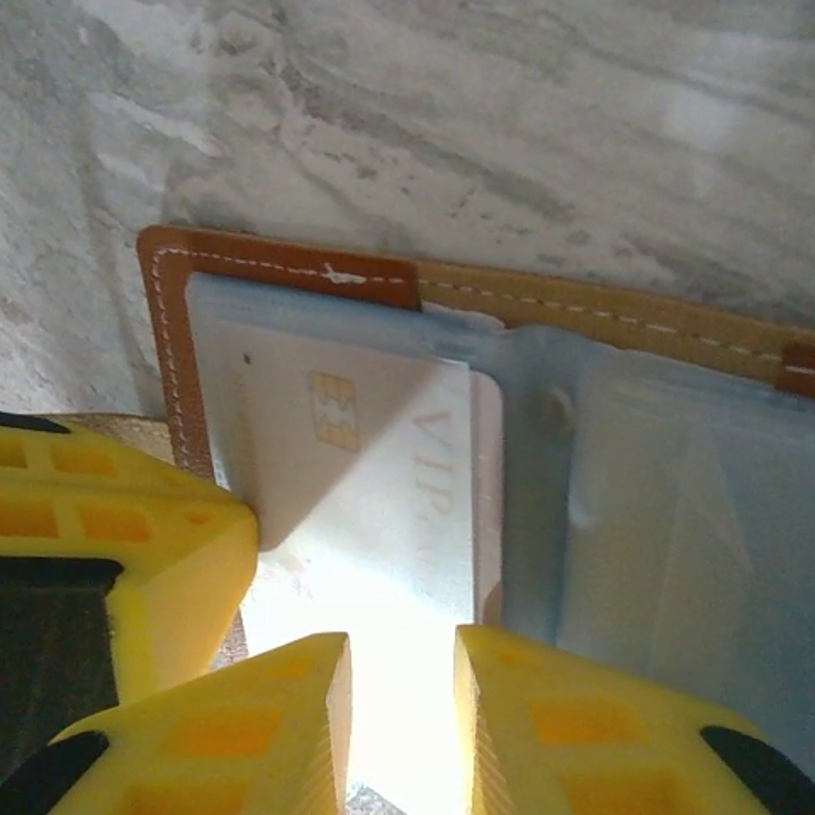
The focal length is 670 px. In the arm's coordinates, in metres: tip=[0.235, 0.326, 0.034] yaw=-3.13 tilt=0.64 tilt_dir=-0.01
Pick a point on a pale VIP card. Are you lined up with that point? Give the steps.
Pale VIP card: pixel (357, 454)
Where the gripper would land if lowered vertically: (432, 629)
Error right in the picture ≈ -0.014 m
Error up in the picture ≈ 0.026 m
Picture right, in the arm's axes = (cos(yaw), sin(yaw)) = (cos(-3.13), sin(-3.13)) = (-1.000, -0.012)
Picture up, in the arm's axes = (-sin(yaw), cos(yaw)) = (0.012, -1.000)
Move = error right × picture right + error up × picture up = -0.014 × (-1.000, -0.012) + 0.026 × (0.012, -1.000) = (0.014, -0.026) m
New position = tip + move = (0.235, 0.326) + (0.014, -0.026) = (0.249, 0.300) m
Distance to move = √(0.014² + (-0.026)²) = 0.030 m
Lined up (within 0.02 m)? 0.030 ≥ 0.02, so no
